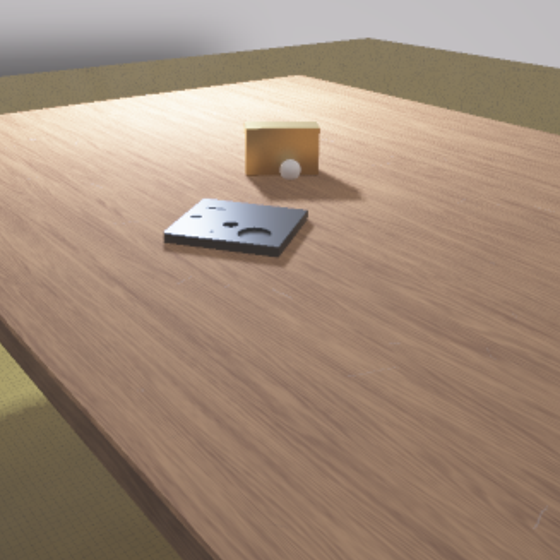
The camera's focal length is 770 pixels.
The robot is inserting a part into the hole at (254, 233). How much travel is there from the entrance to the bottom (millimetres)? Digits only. 4
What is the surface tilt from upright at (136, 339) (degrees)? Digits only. 90
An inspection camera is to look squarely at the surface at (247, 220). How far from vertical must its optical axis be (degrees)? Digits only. 1
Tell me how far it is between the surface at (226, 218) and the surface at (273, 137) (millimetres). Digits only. 190
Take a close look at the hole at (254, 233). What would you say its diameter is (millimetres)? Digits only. 33
